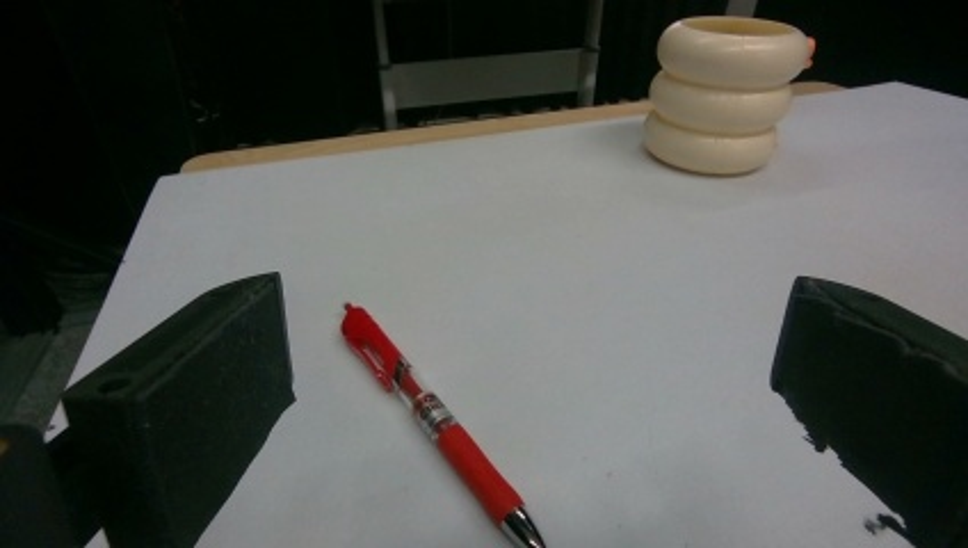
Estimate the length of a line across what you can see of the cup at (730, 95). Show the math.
Real size ~ 9.7 cm
Edges: (653, 81), (788, 106)
Apparent size = sqrt((788 - 653)**2 + (106 - 81)**2) = 137 px
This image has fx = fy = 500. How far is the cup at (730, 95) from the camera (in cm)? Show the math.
Distance = focal length * real size / apparent size = 500 * 9.7 / 137 = 35.4 cm
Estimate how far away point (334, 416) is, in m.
0.201
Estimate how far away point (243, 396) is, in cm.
7.3
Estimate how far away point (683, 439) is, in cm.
19.1
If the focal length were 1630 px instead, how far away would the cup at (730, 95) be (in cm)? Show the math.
Distance = focal length * real size / apparent size = 1630 * 9.7 / 137 = 115.4 cm
